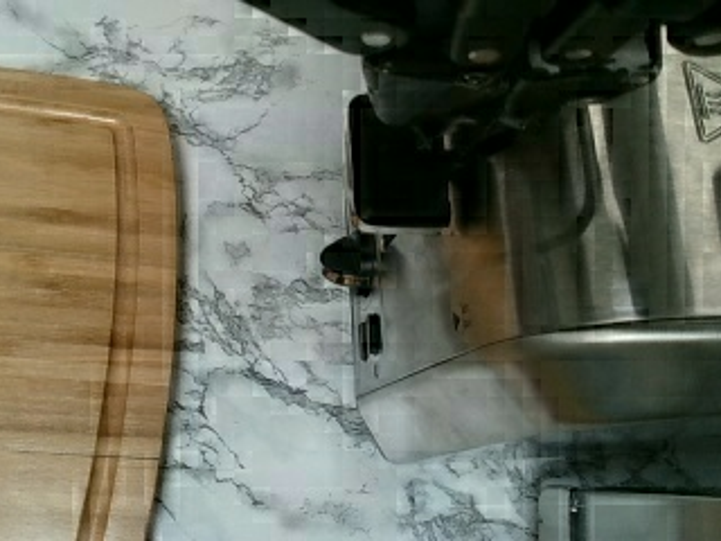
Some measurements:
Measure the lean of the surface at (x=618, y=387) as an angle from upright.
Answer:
about 47 deg
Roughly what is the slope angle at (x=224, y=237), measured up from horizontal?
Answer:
about 0 deg
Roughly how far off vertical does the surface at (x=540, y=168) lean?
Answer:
about 40 deg
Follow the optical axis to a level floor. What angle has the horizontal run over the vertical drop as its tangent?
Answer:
about 20 deg
